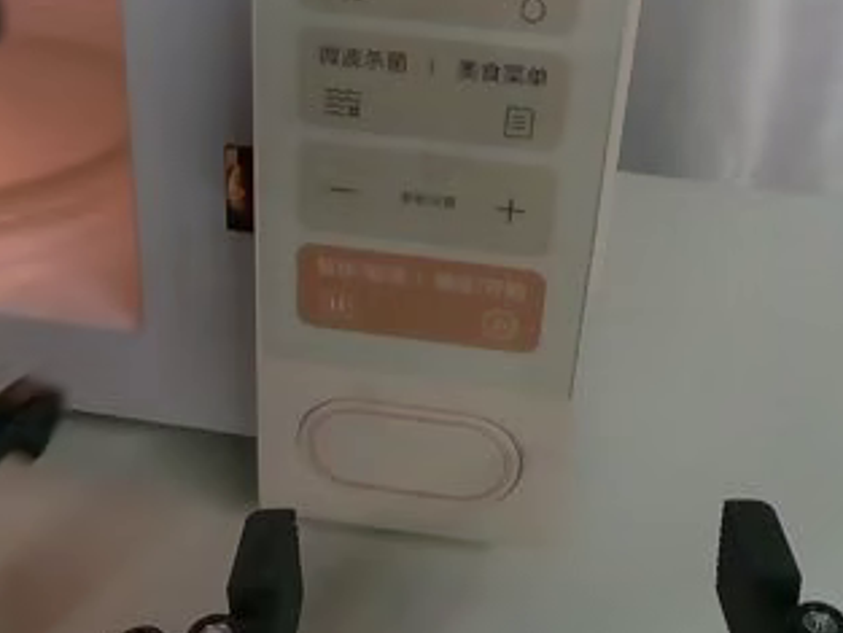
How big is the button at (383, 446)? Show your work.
Actual size ≈ 5.7 cm
Edges: (299, 435), (520, 466)
Size in the image = sqrt((520 - 299)^2 + (466 - 435)^2) = 223 px
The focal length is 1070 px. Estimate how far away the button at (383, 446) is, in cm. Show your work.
Distance from the camera = focal length * actual size / size in the image = 1070 * 5.7 / 223 = 27.3 cm
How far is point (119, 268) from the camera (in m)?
0.329
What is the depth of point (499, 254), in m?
0.243
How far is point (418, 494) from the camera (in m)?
0.278
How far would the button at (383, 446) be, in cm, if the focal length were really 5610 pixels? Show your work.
Distance from the camera = focal length * actual size / size in the image = 5610 * 5.7 / 223 = 143.4 cm
